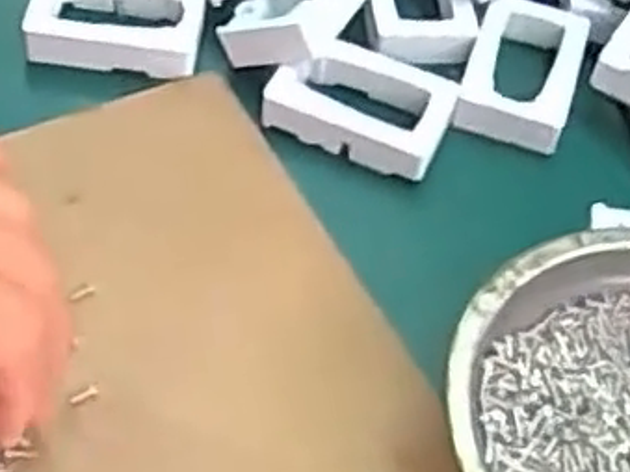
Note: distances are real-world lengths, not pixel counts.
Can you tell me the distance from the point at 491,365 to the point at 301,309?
60 millimetres

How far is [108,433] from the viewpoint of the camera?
33.0cm

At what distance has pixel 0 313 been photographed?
0.885ft

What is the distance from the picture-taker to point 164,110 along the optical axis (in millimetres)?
406

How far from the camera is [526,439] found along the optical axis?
0.318 metres

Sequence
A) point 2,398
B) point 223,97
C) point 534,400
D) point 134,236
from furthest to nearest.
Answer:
point 223,97 → point 134,236 → point 534,400 → point 2,398

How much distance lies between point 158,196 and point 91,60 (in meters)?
0.066

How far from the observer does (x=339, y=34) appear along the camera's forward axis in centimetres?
41.1

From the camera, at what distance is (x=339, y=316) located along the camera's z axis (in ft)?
1.136

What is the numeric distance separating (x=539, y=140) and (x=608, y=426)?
0.119m

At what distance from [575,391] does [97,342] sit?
5.53 inches

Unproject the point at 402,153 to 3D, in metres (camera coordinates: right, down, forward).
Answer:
(0.030, -0.028, 0.391)

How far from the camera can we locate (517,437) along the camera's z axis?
318 mm

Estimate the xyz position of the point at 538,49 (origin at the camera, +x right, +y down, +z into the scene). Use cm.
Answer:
(8.6, -7.3, 44.3)

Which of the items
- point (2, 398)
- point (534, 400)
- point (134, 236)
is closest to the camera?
point (2, 398)

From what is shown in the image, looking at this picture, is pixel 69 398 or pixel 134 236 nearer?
pixel 69 398

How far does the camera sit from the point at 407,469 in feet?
1.055

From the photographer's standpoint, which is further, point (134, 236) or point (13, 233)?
point (134, 236)

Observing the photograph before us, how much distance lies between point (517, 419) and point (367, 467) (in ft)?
0.143

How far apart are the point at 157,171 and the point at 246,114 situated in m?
0.041

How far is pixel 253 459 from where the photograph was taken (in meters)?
0.324

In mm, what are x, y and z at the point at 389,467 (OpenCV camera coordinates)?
(20, 64, 322)
